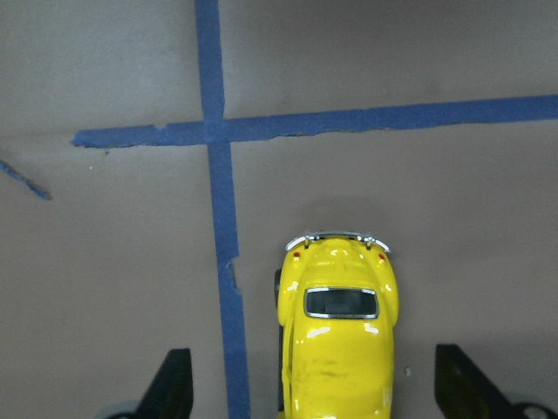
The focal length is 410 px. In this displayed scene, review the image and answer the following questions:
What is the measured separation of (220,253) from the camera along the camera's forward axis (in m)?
0.179

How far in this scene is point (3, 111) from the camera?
18.1 cm

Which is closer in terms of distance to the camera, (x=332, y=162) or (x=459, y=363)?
(x=459, y=363)

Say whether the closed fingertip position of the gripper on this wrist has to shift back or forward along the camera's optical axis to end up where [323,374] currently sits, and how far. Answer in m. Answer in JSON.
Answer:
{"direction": "back", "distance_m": 0.019}

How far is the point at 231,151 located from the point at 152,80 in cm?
4.6

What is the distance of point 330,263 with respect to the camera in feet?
0.507

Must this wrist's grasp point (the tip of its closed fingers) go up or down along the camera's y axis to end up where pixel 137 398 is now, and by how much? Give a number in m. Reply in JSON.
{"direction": "down", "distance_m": 0.028}

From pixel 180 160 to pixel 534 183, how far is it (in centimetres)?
15.0

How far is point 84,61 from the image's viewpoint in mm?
178

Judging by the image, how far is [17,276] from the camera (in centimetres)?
18.5

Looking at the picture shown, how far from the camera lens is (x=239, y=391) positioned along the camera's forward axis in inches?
7.14

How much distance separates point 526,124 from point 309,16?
3.98 inches

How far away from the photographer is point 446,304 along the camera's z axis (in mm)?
174

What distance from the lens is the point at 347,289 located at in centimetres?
14.8

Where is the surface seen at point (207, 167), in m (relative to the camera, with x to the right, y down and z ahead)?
(-0.032, -0.019, 0.177)

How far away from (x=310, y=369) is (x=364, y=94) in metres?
0.111

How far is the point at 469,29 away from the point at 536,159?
0.061m

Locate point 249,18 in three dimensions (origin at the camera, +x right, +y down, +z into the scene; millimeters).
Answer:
(-13, -81, 172)

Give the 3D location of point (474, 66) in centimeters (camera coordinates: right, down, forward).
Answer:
(8.0, -5.9, 16.8)

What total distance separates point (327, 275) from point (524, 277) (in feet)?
0.289

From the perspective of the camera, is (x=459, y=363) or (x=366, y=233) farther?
(x=366, y=233)

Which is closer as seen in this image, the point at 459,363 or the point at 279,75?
the point at 459,363

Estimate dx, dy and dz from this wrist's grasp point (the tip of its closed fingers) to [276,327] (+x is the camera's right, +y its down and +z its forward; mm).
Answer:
(-14, -5, 19)

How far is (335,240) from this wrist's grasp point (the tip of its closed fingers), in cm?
4.6

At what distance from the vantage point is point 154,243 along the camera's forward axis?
18.0 centimetres
